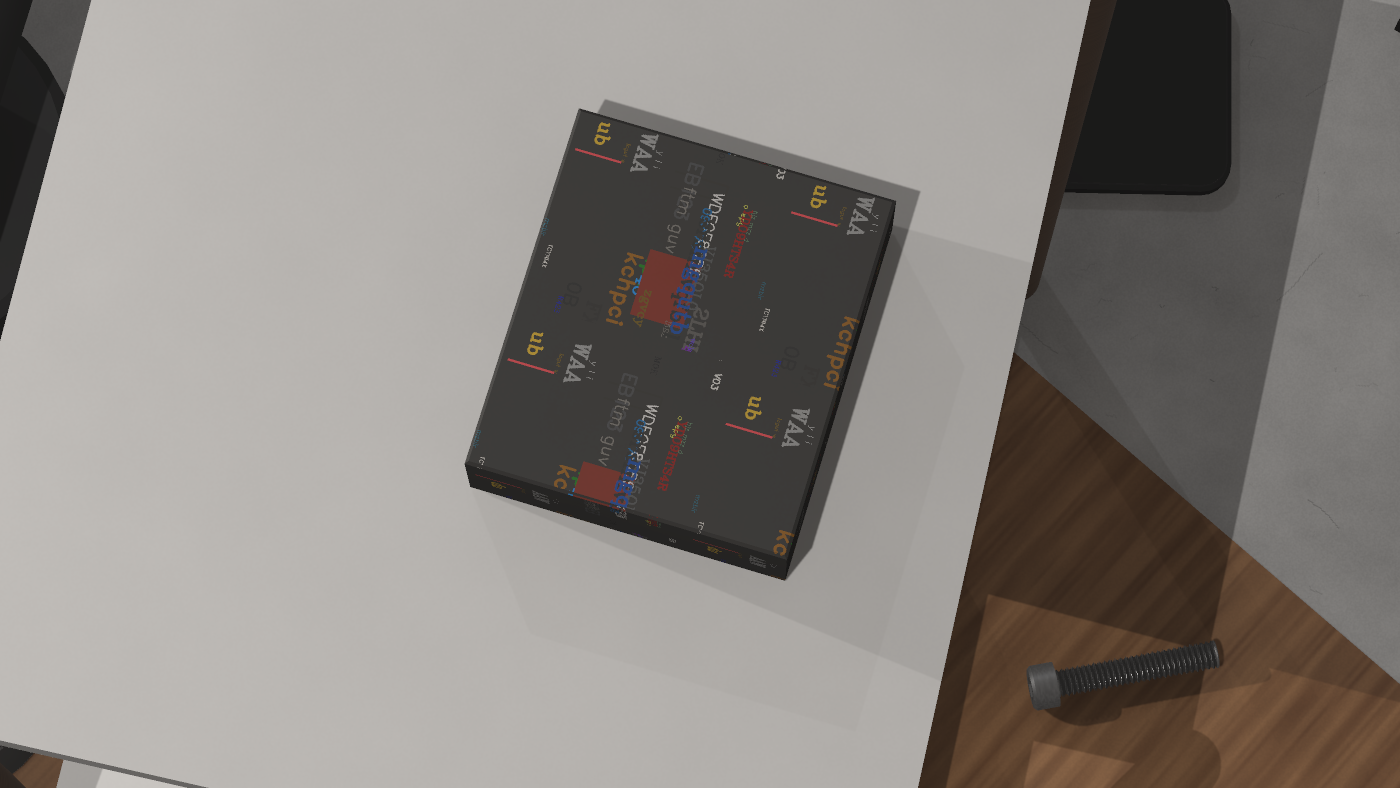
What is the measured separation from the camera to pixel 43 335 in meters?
1.149

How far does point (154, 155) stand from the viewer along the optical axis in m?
1.159

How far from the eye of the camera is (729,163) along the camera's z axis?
1128mm

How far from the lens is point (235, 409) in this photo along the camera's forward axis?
114.5cm

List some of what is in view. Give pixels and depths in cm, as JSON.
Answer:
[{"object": "bolt", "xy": [1115, 672], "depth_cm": 162.0}]

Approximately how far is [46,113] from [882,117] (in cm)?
55.2

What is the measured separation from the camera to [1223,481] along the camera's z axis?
5.403 feet

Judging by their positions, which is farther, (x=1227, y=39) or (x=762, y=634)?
(x=1227, y=39)

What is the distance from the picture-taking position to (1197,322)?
165.9cm

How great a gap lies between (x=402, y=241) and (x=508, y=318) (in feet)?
0.106

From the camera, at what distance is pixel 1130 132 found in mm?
1665

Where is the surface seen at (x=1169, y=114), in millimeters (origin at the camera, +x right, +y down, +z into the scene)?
(165, -98, 1667)

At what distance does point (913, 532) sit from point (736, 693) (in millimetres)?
58

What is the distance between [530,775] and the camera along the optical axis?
1.125m

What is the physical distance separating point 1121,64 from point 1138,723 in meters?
0.233

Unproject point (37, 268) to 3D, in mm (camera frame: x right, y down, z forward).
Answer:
(-161, -30, 1153)

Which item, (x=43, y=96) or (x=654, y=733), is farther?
(x=43, y=96)

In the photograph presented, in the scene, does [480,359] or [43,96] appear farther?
[43,96]
